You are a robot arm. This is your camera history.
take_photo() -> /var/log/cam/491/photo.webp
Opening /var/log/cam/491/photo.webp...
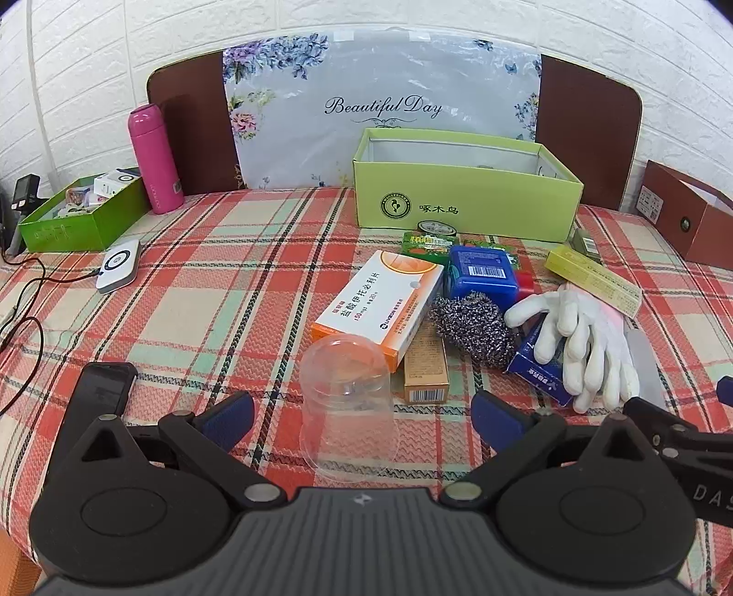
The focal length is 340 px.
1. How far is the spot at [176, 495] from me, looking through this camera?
0.053 m
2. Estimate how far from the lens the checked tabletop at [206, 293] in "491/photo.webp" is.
0.333 m
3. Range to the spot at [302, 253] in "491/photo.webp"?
0.377 m
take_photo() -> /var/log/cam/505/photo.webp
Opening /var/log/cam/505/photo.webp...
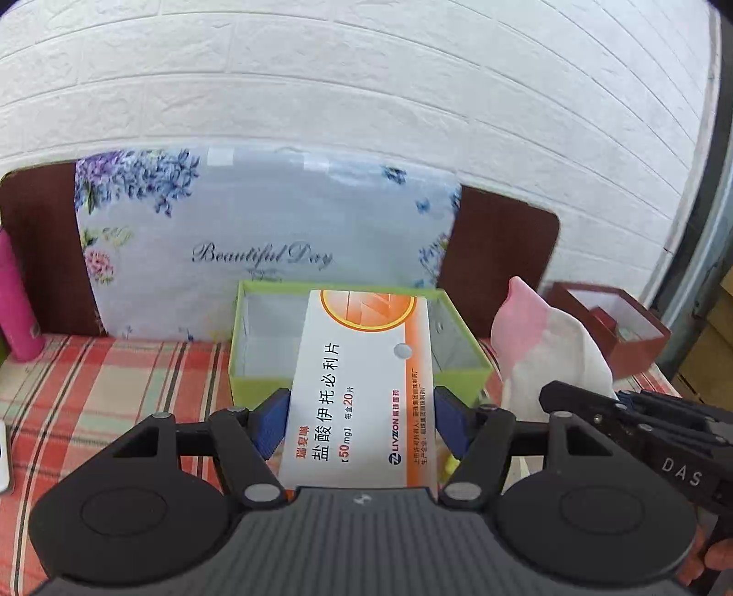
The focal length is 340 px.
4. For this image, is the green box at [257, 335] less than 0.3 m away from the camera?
nope
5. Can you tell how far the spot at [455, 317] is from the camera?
0.433 m
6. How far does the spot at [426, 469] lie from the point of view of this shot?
0.123 m
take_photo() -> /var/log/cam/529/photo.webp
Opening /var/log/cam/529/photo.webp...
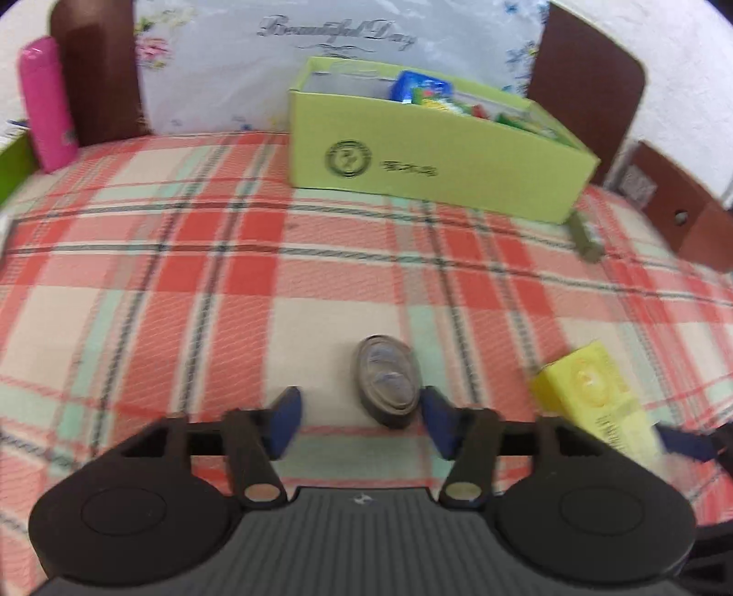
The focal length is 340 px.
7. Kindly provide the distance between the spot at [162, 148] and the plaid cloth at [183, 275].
0.221 m
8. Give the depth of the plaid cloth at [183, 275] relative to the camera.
0.202 m
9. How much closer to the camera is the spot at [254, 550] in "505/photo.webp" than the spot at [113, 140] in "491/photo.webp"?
0.445 m
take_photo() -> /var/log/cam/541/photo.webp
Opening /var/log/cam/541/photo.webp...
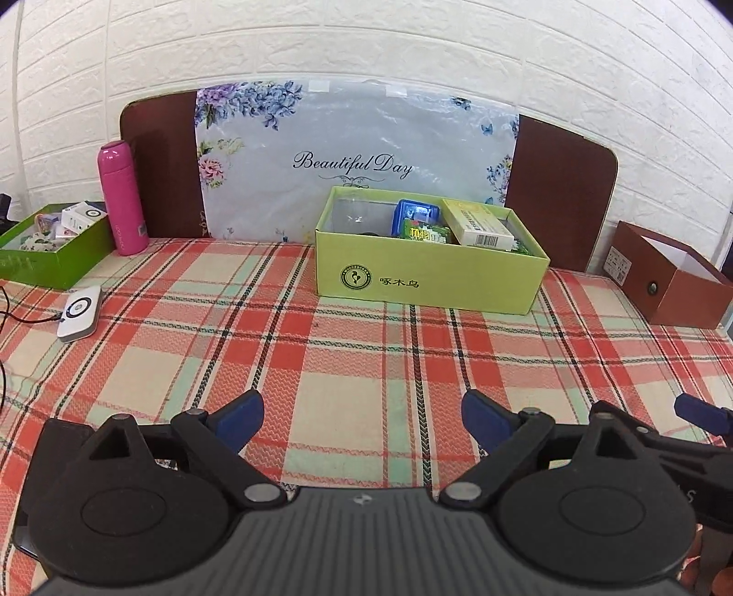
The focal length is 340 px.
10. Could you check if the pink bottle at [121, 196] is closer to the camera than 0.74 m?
yep
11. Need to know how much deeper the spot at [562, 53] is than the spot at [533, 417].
0.253 m
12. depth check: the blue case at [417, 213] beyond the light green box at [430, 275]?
yep
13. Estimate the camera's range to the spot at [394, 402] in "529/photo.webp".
0.145 m
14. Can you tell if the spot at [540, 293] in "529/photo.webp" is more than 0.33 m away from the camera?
nope
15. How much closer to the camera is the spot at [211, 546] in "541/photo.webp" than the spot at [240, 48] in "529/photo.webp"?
0.237 m
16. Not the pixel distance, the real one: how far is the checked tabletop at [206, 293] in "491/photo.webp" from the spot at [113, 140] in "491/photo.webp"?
0.494 m
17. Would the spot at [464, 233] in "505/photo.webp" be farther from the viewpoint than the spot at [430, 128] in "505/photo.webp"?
yep
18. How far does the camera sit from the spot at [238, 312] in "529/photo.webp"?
0.192 m
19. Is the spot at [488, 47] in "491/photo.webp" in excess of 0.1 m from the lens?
yep
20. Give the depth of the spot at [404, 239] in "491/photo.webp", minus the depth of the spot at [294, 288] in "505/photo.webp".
-0.067 m
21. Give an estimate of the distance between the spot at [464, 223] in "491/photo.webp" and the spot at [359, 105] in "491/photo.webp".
0.240 m
